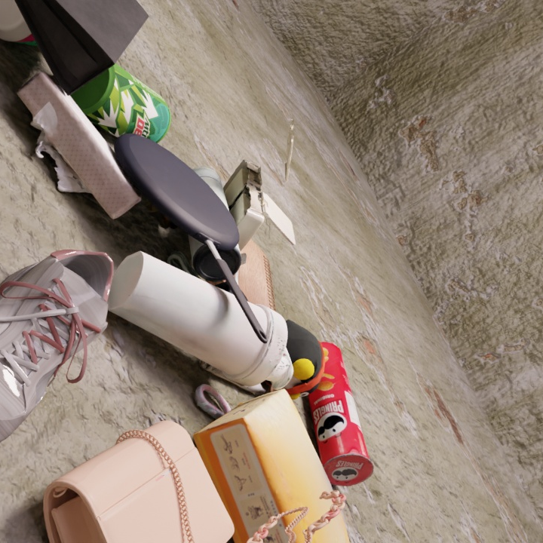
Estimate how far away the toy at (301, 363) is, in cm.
98.3
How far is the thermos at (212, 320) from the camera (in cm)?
77.3
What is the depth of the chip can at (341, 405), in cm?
105.7
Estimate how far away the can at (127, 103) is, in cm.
95.8
